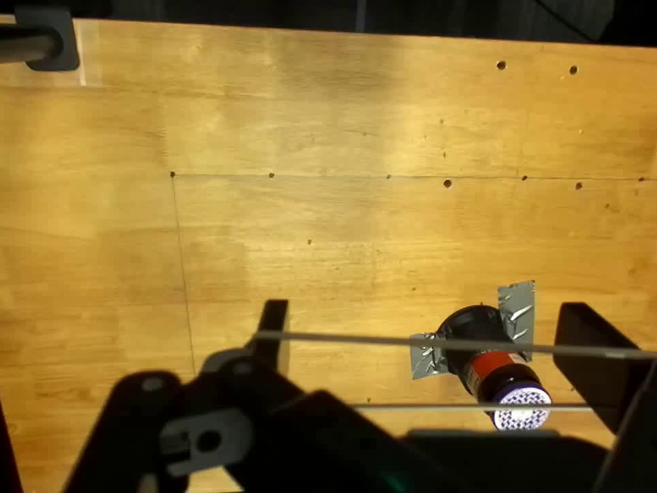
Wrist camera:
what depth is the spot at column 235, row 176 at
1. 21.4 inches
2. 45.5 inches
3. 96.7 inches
1
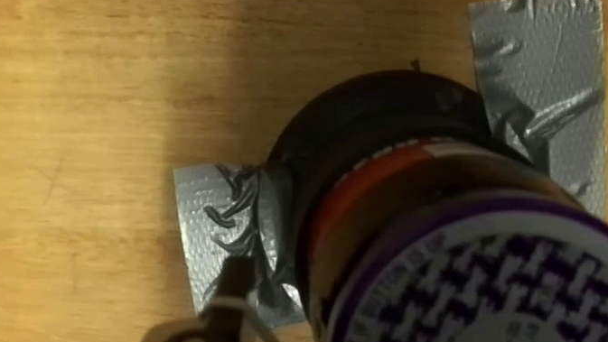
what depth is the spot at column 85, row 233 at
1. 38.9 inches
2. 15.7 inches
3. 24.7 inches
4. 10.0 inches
4
